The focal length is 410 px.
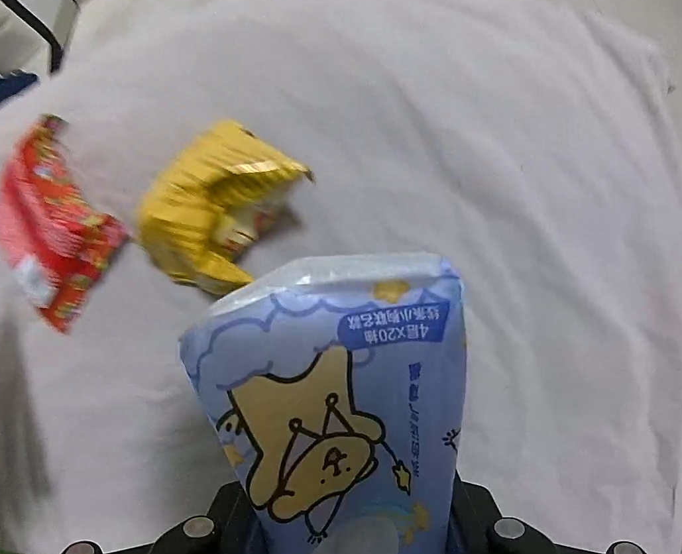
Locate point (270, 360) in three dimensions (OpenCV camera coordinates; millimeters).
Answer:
(-13, 15, 71)

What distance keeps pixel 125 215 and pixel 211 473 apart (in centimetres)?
8.6

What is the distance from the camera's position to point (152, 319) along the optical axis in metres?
0.112

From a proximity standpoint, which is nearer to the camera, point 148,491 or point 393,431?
point 393,431

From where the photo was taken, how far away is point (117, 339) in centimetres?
11.2

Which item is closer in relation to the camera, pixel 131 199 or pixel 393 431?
pixel 393 431

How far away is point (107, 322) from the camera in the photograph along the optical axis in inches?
4.44

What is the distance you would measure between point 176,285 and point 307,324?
0.197 feet

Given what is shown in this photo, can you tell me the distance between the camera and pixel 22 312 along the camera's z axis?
0.117m

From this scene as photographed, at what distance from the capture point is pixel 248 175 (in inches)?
4.48

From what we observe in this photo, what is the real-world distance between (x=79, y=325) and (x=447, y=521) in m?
0.122

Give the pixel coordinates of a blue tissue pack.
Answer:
[342, 413]

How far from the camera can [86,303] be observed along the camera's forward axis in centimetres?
11.4

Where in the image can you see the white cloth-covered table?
(487, 161)

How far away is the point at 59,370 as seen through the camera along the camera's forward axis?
11.3 cm

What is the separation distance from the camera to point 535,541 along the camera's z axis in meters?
0.061

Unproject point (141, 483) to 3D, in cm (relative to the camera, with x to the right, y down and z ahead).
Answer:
(-6.5, 6.3, 10.6)

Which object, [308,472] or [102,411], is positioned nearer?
[308,472]
